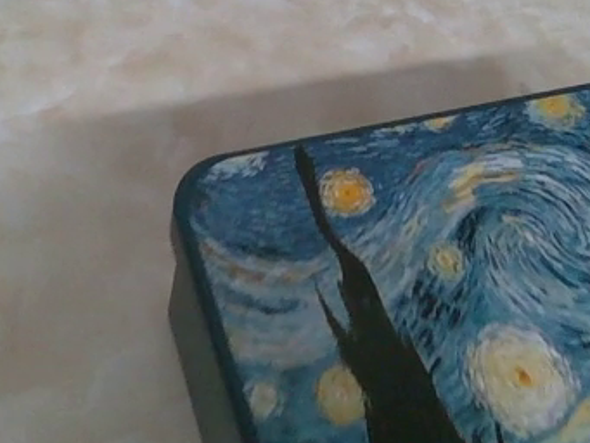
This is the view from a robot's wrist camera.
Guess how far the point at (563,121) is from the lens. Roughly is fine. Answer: 19 cm
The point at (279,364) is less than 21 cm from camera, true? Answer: yes
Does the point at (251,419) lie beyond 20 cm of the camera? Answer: no
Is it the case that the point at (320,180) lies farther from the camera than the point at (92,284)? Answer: no
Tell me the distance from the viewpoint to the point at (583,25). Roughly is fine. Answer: 32 cm
